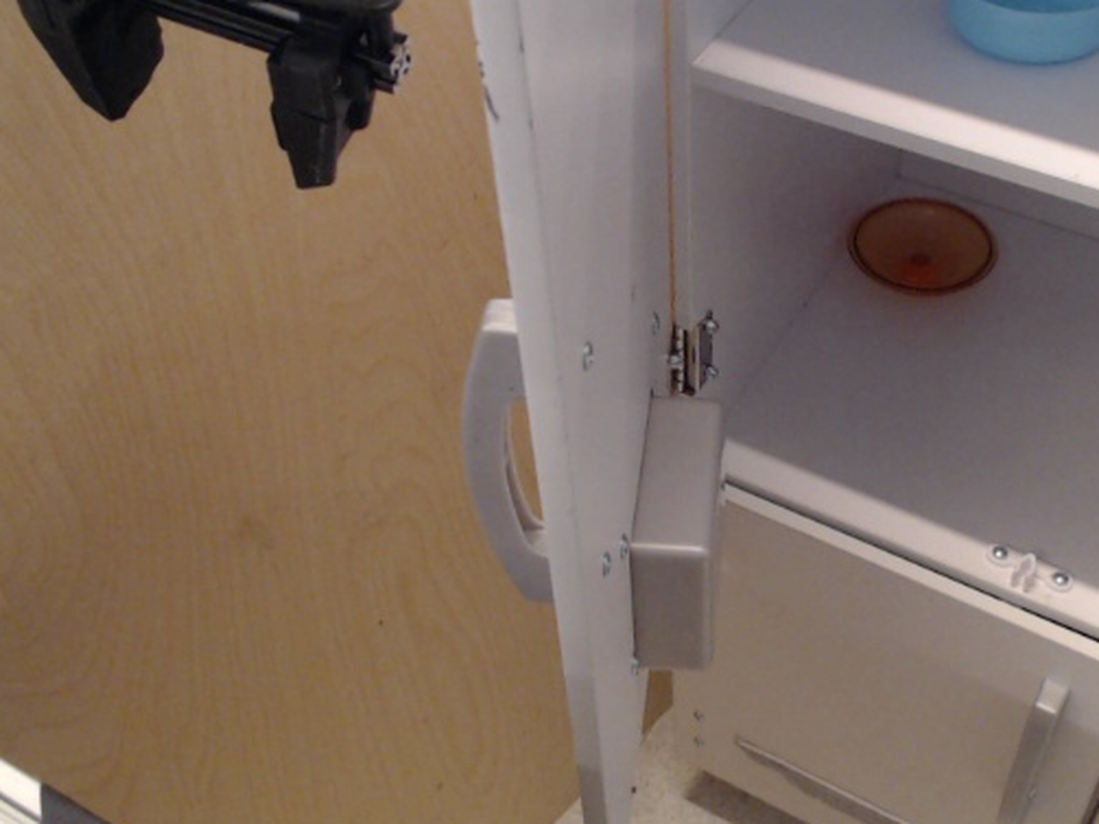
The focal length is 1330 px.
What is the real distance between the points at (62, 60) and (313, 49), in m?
0.075
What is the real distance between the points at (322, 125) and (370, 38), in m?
0.026
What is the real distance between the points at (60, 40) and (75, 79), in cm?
1.6
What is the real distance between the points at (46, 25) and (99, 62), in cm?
1.6
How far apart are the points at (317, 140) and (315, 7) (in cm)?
3.3
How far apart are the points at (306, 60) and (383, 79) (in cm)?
1.8
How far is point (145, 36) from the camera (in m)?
0.336
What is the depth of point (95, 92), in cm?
32.7
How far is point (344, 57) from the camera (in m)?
0.295
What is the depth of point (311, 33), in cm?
29.0
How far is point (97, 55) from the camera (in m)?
0.319
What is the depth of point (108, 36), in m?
0.321
